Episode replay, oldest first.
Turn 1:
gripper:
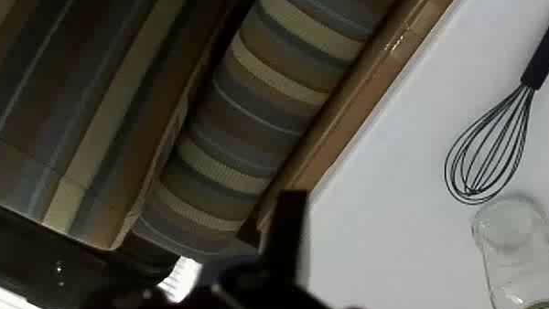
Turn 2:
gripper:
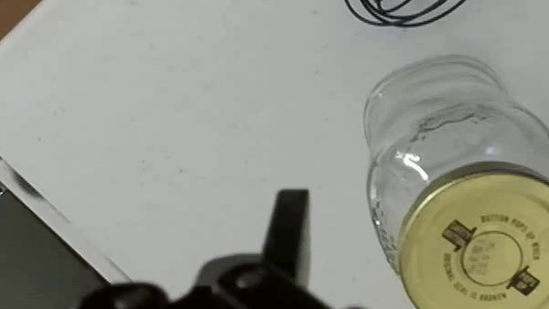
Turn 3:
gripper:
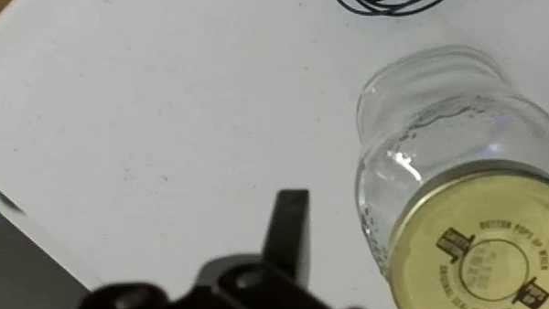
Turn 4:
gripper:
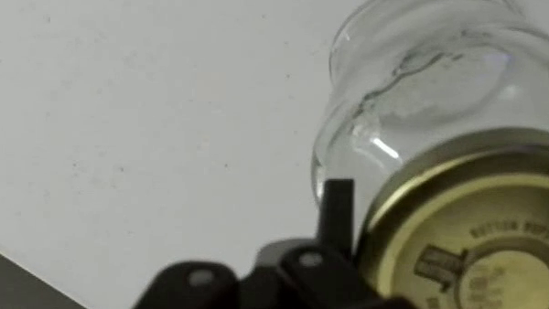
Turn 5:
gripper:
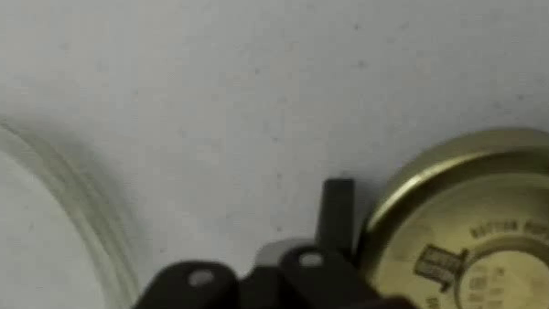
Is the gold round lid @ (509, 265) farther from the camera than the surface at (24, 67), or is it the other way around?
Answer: The surface at (24, 67)
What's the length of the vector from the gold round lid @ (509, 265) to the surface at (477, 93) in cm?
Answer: 4.5 cm
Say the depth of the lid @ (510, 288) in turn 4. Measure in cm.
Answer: 13.8 cm
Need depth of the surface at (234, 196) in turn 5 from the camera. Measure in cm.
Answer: 17.5 cm
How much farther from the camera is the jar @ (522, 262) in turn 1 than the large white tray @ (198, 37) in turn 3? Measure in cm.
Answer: 27.2 cm
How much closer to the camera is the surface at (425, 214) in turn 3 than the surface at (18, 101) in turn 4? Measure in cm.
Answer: 14.1 cm
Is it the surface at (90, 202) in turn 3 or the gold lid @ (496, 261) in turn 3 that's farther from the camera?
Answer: The surface at (90, 202) in turn 3
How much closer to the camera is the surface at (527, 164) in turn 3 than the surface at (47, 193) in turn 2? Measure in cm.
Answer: 24.0 cm
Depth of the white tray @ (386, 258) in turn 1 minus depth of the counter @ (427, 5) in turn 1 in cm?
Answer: 12.5 cm
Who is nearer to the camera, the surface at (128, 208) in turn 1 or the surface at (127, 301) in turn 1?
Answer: The surface at (127, 301) in turn 1
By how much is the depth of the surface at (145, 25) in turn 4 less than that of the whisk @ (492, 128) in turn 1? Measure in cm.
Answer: 37.6 cm
